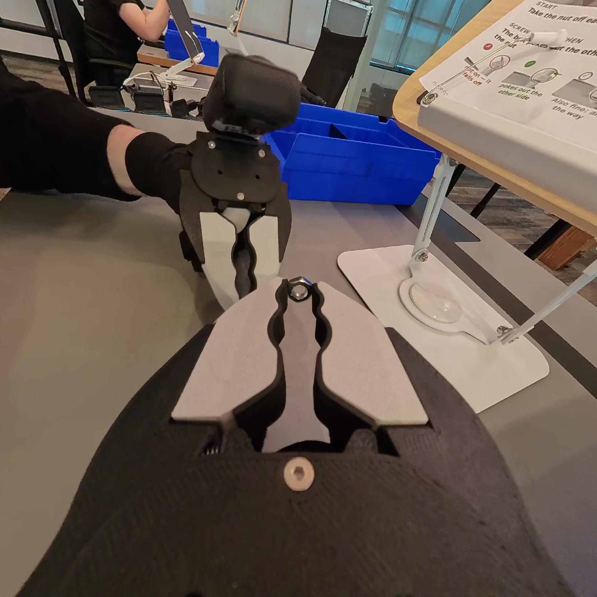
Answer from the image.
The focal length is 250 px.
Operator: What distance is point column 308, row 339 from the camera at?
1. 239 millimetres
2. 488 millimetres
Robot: 1
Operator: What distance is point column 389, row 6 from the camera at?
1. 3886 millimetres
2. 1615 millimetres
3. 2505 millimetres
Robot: 1
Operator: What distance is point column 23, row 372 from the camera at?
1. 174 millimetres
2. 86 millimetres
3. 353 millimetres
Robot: 1
